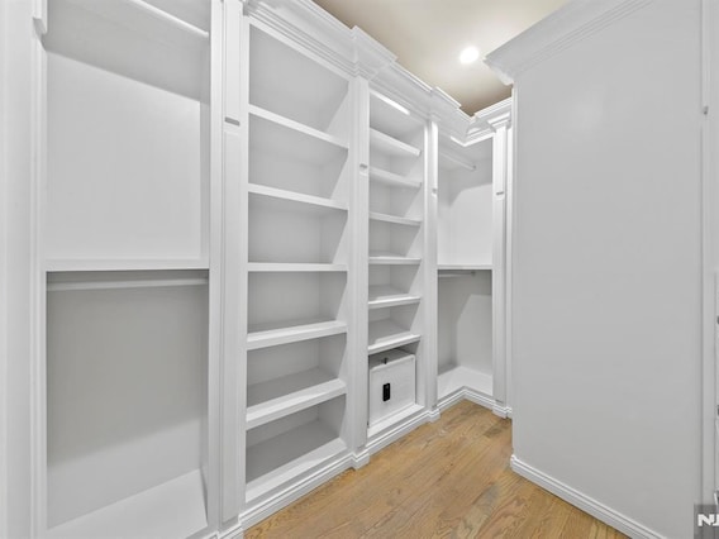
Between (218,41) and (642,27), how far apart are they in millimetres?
1798

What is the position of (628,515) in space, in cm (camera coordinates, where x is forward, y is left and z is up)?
(117, -119, -108)

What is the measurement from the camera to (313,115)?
1.82 meters

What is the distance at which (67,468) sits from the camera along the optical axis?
1116 mm

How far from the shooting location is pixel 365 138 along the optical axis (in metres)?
1.66

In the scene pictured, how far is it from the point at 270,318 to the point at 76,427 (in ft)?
2.84

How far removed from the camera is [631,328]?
117cm

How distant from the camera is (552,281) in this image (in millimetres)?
1435

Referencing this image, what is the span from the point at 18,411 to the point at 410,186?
2.11 meters

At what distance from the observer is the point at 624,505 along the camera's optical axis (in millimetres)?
1183

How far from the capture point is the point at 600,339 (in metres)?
1.26

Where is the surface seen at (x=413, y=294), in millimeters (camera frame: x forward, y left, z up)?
(2083, -414, -186)

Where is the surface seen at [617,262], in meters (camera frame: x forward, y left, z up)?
(1.21, -1.17, 0.03)

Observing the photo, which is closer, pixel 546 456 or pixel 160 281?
pixel 160 281

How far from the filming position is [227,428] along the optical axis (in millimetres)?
1194

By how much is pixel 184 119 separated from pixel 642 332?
2.25 metres

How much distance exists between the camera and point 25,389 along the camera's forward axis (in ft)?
2.69

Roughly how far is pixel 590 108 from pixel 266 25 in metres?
1.58

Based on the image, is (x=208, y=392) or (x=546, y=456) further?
(x=546, y=456)

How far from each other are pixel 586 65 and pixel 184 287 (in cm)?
223

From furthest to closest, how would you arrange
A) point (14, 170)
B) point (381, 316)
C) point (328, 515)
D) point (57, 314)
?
point (381, 316) → point (328, 515) → point (57, 314) → point (14, 170)

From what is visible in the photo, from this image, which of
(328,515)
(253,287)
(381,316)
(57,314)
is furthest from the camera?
(381,316)
